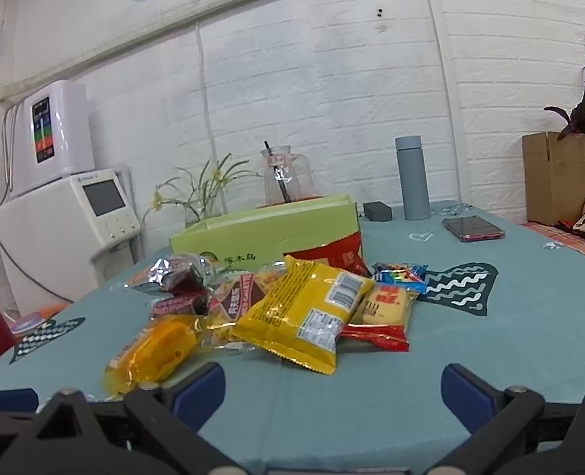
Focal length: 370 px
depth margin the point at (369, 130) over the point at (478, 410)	35 inches
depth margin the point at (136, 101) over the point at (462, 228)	17 inches
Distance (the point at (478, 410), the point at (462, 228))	22 inches
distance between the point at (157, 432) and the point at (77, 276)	40 inches
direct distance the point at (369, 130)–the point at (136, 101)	28 inches
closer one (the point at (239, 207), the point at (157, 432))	the point at (157, 432)
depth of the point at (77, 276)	36 inches
